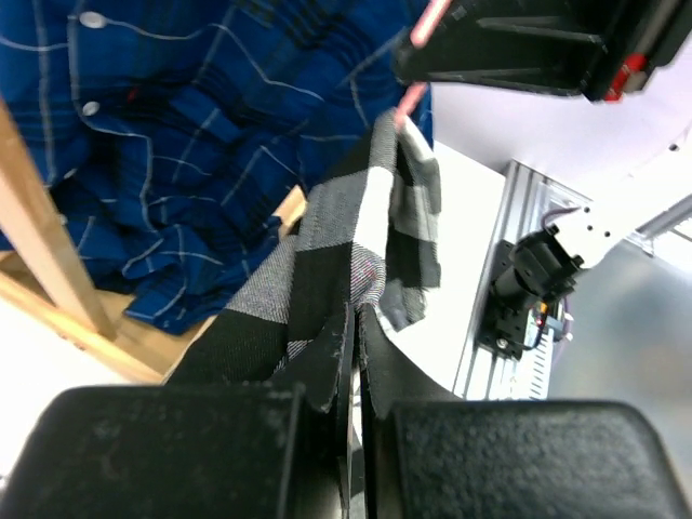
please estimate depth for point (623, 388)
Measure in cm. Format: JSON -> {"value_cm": 61.4}
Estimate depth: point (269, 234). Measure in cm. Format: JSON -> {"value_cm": 51.8}
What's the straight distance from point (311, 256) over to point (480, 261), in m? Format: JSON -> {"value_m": 0.549}
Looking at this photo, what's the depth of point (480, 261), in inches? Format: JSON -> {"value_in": 26.3}
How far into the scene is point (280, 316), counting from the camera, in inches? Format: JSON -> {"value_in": 6.1}
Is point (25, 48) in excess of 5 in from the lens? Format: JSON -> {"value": true}
